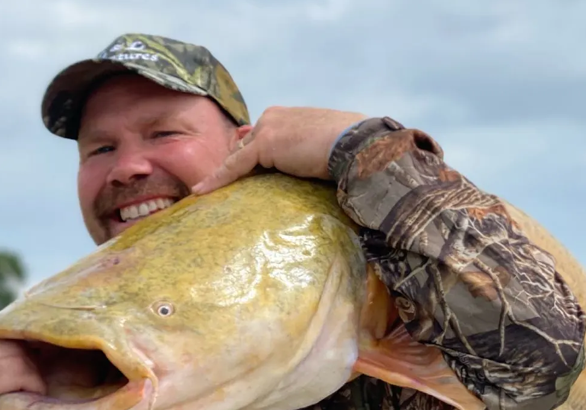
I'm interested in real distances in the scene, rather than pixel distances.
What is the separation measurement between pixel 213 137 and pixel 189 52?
33 cm

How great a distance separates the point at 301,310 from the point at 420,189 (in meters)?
0.36

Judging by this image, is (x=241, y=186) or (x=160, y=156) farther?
(x=160, y=156)

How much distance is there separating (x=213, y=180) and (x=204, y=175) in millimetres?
499

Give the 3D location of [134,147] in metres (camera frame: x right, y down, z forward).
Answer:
(-0.46, -0.17, 2.75)

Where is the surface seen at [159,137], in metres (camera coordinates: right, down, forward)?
(-0.39, -0.20, 2.77)

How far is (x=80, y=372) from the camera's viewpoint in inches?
70.1

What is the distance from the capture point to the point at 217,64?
9.95 feet

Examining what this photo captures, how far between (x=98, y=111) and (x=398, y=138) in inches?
47.6

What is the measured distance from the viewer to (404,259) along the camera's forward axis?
1.95 meters

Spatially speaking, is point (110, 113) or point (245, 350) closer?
point (245, 350)

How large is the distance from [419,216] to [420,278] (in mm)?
127

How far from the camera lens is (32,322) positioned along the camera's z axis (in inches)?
66.0

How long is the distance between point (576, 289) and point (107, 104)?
1465 mm

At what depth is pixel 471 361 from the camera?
1.93 metres

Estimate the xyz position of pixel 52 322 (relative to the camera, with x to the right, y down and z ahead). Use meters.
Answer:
(-0.42, 0.21, 1.67)

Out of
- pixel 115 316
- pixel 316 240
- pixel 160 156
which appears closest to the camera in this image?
pixel 115 316

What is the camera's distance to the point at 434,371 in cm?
200

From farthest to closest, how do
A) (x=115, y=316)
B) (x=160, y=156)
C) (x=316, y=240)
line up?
(x=160, y=156) → (x=316, y=240) → (x=115, y=316)

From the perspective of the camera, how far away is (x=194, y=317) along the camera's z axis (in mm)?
1772

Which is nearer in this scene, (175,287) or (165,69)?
(175,287)

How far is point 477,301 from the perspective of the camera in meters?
1.89

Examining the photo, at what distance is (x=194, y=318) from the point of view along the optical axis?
1.77 metres
